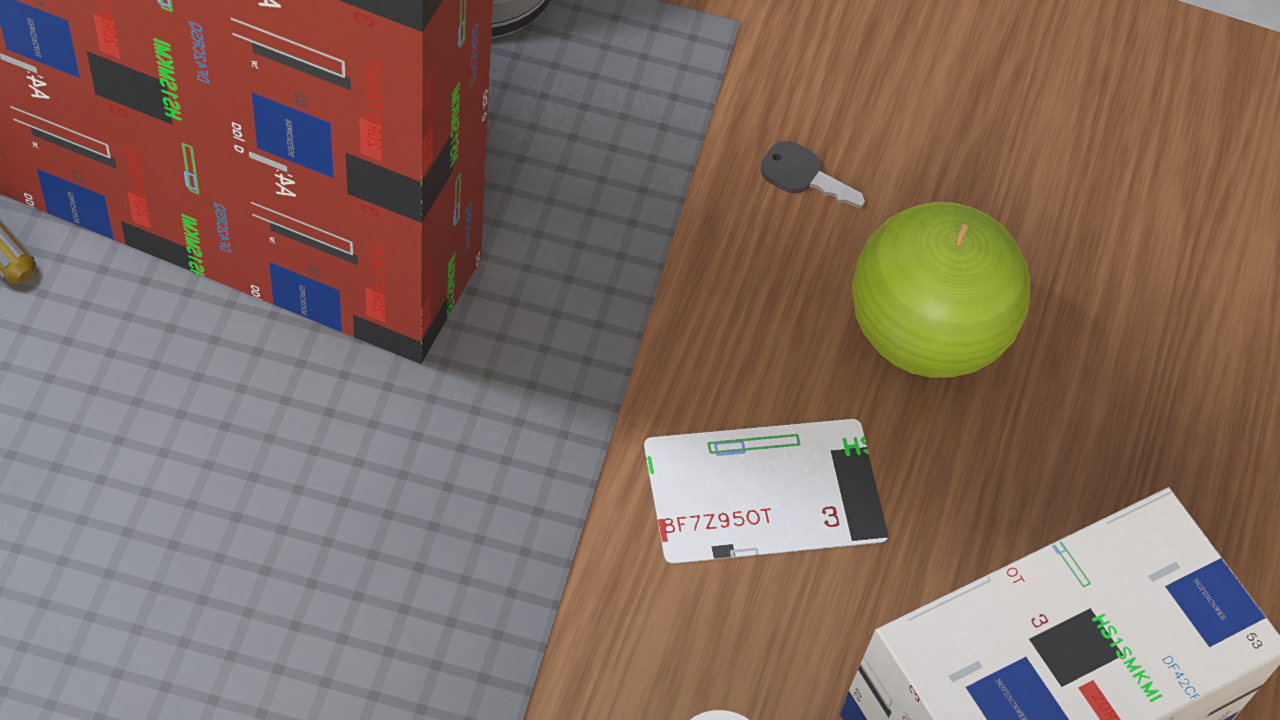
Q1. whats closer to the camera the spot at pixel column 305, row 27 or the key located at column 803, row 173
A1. The spot at pixel column 305, row 27

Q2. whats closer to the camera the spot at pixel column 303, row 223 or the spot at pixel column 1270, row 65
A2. The spot at pixel column 303, row 223

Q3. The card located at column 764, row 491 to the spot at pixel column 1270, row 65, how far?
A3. 13.0 inches

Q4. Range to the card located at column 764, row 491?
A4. 31.2 inches

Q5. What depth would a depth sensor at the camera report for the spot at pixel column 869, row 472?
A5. 31.6 inches

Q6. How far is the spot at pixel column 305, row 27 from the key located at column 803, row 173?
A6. 10.7 inches

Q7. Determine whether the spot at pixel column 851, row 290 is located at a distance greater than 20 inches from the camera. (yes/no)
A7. Yes

